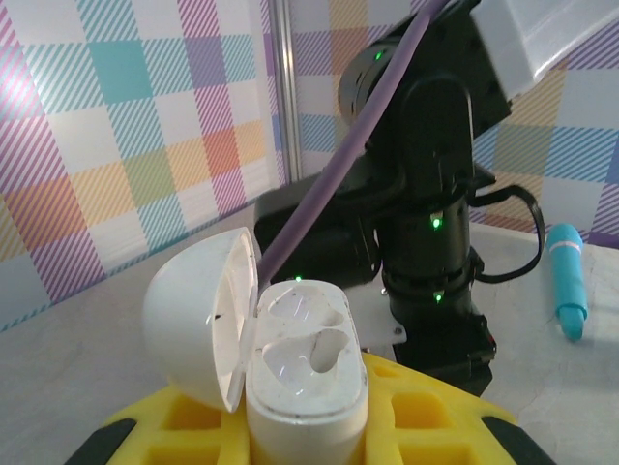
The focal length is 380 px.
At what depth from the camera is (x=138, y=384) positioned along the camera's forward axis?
0.407 m

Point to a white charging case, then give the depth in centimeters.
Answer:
[305,363], 6.8 centimeters

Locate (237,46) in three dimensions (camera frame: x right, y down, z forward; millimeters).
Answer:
(-138, -386, 782)

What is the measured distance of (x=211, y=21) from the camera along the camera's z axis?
71.7 cm

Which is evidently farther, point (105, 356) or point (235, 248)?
point (105, 356)

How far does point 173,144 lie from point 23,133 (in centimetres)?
23.9

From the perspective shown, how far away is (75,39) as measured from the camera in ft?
1.773

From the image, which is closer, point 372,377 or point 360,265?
point 372,377

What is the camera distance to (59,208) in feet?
1.853

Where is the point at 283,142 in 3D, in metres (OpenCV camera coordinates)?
(-0.050, -0.227, 0.951)

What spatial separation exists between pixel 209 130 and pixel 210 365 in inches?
30.12

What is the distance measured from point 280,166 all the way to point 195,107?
0.952ft

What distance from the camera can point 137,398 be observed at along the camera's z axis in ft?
1.279

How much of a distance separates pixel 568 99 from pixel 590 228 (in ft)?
0.743

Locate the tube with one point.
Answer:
(566, 281)

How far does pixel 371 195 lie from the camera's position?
0.653 feet

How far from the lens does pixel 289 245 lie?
14.2 centimetres

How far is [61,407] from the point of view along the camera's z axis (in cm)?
38.7

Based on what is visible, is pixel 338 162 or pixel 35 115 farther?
pixel 35 115
